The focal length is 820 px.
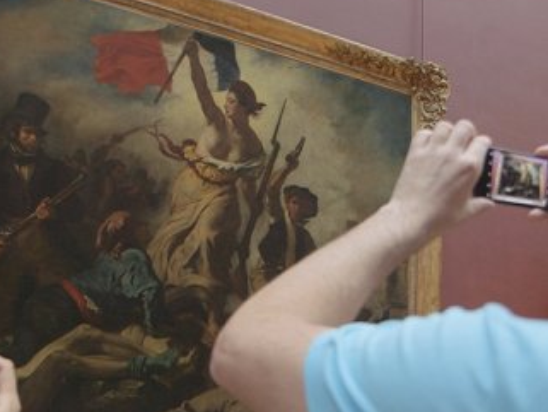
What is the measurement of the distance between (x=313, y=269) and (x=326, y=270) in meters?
0.02

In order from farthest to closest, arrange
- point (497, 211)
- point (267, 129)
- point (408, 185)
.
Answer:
point (497, 211) → point (267, 129) → point (408, 185)

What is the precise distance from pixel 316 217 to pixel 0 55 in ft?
5.48

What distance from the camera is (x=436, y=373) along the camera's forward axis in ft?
2.78

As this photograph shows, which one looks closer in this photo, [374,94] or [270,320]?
[270,320]

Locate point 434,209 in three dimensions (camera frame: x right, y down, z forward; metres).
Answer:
(0.26, 0.01, 1.32)

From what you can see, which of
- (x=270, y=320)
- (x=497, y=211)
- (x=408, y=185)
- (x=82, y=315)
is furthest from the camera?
(x=497, y=211)

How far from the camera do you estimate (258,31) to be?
4.07 meters

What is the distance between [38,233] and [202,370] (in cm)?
95

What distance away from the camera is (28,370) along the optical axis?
3.22 m

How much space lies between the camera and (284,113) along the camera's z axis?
411 centimetres

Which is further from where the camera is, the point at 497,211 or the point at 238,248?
the point at 497,211

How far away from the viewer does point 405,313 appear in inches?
168

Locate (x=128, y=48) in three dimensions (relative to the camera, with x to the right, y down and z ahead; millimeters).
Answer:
(-653, -706, 3702)

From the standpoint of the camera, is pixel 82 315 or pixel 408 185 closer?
pixel 408 185

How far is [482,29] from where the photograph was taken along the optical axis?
16.6ft

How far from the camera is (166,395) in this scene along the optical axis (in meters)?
3.53

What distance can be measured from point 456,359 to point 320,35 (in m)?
3.54

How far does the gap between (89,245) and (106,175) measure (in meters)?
0.32

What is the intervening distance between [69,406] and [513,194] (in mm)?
2304

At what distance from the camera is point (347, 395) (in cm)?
89

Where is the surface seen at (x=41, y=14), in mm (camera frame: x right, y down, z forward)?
(-991, -815, 3515)

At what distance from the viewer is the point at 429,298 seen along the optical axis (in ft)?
14.2
